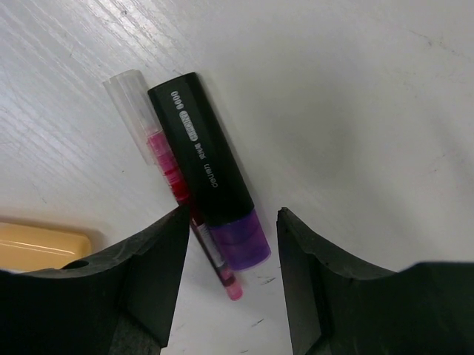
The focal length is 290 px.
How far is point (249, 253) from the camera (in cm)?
15.6
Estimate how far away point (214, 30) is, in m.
0.127
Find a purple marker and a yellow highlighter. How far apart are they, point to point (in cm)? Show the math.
Purple marker: pixel (196, 140), depth: about 13.1 cm
Yellow highlighter: pixel (28, 248), depth: about 14.2 cm
Offset across the image: about 10.0 cm
Depth offset = 14.2 - 13.1 = 1.1 cm
Straight-line distance = sqrt(offset across the image^2 + depth offset^2) = sqrt(10.0^2 + 1.1^2) = 10.1 cm
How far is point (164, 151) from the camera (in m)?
0.138
